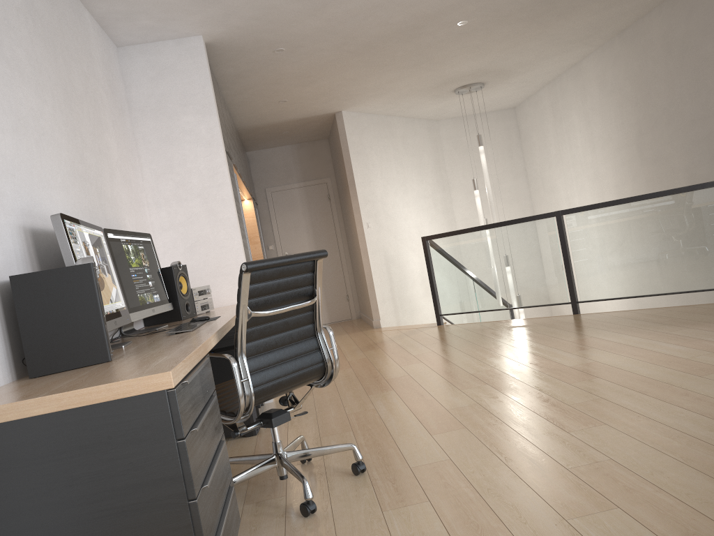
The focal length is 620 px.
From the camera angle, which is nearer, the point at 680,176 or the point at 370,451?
the point at 370,451

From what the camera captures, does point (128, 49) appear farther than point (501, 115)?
No

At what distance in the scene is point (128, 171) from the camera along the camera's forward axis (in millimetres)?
4036

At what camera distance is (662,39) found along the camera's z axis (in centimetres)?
576

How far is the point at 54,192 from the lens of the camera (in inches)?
103

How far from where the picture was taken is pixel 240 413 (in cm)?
232

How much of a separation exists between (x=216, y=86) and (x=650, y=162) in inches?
171

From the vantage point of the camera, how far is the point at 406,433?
315cm

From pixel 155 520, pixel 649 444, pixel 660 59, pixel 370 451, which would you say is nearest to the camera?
pixel 155 520

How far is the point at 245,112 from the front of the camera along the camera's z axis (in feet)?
22.3

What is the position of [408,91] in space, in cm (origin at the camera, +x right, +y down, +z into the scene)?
(61, -206, 723)

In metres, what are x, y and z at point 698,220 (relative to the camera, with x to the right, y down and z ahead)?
(2.85, -0.40, 5.17)

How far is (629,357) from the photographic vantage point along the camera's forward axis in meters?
3.86

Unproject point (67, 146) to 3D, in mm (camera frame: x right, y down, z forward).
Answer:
(-1363, -570, 2915)

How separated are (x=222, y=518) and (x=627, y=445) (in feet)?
5.30

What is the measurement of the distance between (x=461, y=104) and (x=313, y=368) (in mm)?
6602

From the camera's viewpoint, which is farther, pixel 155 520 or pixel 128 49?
pixel 128 49

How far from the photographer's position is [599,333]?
4765 mm

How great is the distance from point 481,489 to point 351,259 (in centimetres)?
689

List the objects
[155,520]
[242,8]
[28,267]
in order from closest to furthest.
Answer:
1. [155,520]
2. [28,267]
3. [242,8]

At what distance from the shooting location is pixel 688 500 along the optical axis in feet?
6.34

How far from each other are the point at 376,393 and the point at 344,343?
9.01 feet

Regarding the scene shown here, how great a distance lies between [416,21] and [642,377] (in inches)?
127
